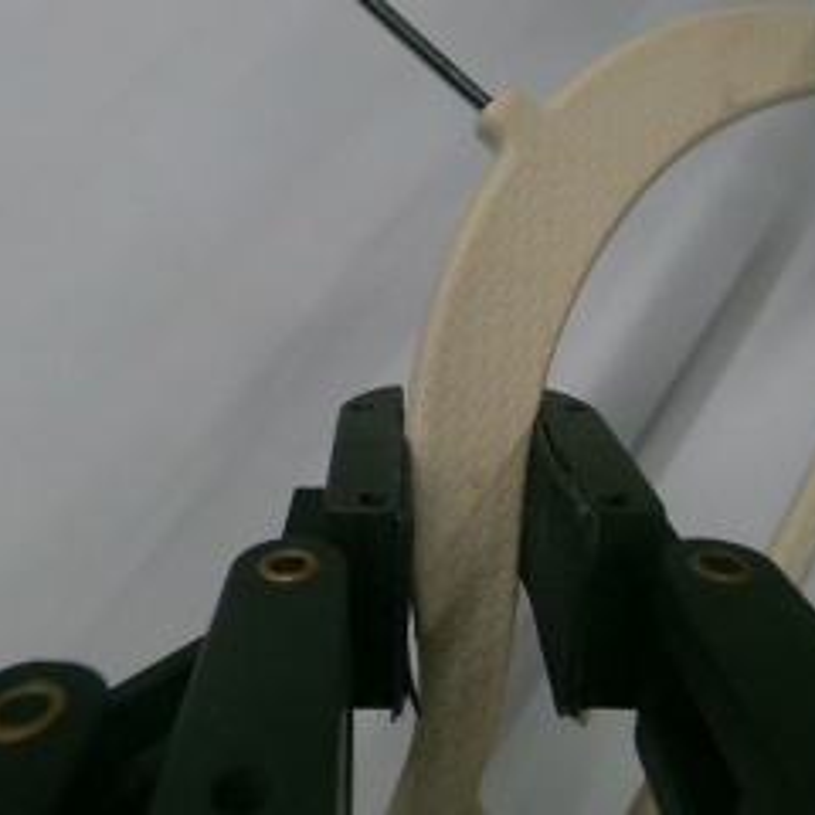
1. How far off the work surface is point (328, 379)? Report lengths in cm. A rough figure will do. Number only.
0
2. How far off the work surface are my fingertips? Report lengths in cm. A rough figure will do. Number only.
4
